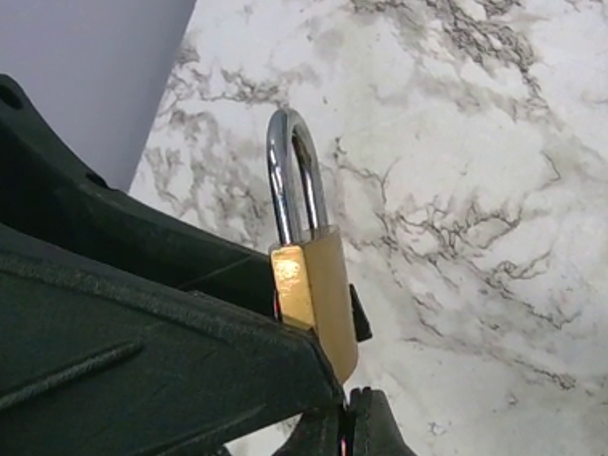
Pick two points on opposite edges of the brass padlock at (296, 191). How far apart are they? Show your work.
Real size ≈ 5.0 cm
Edges: (283, 108), (321, 347)
Size in the image = sqrt((321 - 283)^2 + (347 - 108)^2) = 242 px
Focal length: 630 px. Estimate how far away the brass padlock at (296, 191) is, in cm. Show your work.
Distance from the camera = focal length * real size / size in the image = 630 * 5.0 / 242 = 13.0 cm
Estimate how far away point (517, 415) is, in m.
0.290
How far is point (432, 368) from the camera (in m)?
0.326
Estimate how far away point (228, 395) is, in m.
0.120
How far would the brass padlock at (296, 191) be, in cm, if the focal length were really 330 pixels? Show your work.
Distance from the camera = focal length * real size / size in the image = 330 * 5.0 / 242 = 6.8 cm
